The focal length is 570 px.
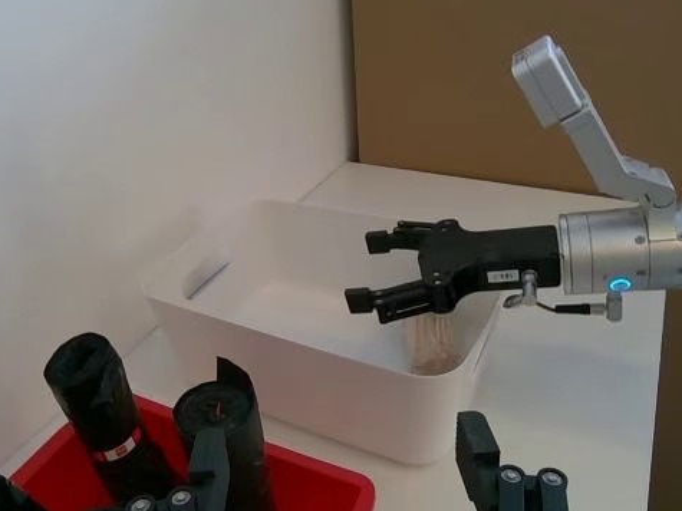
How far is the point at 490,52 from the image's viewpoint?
2.591 feet

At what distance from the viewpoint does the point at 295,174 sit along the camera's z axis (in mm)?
843

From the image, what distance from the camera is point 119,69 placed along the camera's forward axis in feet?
1.709

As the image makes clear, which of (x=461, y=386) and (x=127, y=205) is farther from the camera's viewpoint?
(x=127, y=205)

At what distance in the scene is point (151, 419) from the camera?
1.423 ft

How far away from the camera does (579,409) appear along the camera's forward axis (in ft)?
1.646

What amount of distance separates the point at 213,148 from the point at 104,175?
0.536ft

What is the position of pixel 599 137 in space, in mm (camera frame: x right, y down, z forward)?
(150, -69, 334)

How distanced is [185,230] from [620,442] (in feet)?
1.579

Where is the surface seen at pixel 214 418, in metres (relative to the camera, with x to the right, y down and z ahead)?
(-0.069, 0.089, 0.306)

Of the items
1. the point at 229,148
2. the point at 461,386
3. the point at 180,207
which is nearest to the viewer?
the point at 461,386

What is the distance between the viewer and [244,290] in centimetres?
64.1

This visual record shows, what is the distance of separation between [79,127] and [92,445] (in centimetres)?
28.0

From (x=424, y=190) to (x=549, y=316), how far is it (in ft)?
1.053

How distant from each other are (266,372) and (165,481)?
112 mm

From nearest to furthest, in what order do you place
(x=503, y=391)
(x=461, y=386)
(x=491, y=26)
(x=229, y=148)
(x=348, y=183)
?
(x=461, y=386), (x=503, y=391), (x=229, y=148), (x=491, y=26), (x=348, y=183)

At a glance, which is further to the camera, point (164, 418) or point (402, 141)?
point (402, 141)

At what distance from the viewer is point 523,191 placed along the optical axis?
841 mm

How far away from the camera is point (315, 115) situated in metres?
0.862

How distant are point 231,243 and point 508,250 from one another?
12.60 inches

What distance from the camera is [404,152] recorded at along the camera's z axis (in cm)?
91.9

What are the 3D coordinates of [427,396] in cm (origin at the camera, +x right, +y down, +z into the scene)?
(6.0, 9.8, 39.6)

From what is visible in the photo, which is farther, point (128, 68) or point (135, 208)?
point (135, 208)
